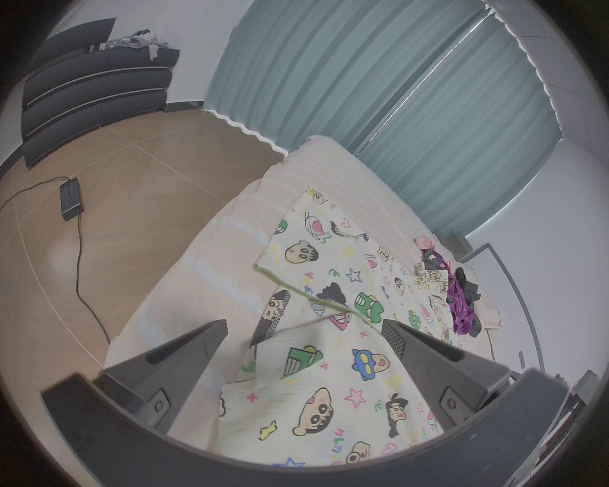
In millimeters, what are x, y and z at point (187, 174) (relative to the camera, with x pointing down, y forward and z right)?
(-370, 724, -616)

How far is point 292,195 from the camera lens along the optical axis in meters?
0.31

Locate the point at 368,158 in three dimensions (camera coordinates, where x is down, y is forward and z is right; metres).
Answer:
(-0.775, 1.328, 0.579)

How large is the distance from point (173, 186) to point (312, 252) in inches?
31.75

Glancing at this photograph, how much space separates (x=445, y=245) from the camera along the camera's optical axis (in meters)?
1.57

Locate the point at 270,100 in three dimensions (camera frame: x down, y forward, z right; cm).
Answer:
(-130.5, 119.5, -30.6)

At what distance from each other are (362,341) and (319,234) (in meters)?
0.17

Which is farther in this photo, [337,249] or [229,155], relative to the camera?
[229,155]

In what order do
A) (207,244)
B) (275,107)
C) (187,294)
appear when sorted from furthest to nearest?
1. (275,107)
2. (207,244)
3. (187,294)

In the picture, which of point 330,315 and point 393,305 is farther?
point 393,305

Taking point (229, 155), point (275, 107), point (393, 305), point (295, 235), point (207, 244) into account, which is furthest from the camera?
point (275, 107)

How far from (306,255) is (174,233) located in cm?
59.4

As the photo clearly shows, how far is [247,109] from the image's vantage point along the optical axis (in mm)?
1276

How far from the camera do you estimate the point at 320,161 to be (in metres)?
0.56

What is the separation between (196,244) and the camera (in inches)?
6.82

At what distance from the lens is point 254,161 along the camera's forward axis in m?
1.15

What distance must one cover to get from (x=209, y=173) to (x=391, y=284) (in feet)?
3.30

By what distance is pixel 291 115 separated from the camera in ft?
4.14

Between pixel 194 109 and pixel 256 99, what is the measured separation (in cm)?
67.0

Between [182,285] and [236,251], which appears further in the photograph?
[236,251]

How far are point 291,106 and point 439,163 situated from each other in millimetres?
1466

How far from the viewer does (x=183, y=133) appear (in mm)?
882

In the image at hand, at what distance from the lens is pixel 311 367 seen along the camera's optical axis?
126 mm
